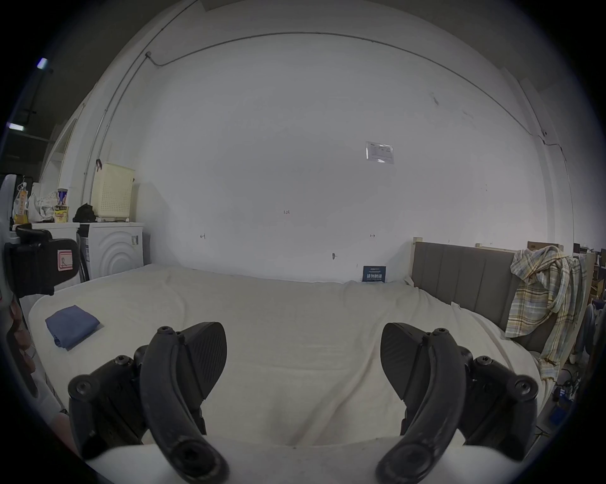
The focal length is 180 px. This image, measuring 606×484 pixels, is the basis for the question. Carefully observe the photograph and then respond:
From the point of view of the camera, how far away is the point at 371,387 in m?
0.293

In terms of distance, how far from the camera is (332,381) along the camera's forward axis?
324 millimetres

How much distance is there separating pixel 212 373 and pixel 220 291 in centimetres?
84.7

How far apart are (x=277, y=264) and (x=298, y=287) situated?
29.5cm

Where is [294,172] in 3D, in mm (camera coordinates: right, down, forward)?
(-57, -495, 1208)

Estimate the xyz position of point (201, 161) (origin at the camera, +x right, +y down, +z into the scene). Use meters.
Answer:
(-0.827, -0.662, 1.222)

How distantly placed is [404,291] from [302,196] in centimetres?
90.2

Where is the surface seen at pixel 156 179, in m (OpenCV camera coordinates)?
(-1.371, -0.586, 1.243)

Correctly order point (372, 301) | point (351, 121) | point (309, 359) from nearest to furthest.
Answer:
1. point (309, 359)
2. point (372, 301)
3. point (351, 121)

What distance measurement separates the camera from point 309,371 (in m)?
0.359

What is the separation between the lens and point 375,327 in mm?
549

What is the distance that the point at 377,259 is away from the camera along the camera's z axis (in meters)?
1.222

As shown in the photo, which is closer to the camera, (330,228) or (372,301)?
(372,301)

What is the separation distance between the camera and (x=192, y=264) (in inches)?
49.84

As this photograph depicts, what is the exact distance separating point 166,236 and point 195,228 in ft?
1.121

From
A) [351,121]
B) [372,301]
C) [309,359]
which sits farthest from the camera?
[351,121]

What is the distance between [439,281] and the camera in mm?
795

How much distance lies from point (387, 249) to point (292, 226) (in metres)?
0.709

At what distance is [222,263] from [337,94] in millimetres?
1673

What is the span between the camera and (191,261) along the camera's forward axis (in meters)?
1.265

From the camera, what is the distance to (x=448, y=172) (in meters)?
1.163

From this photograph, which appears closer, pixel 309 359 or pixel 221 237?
pixel 309 359

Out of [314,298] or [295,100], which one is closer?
[314,298]
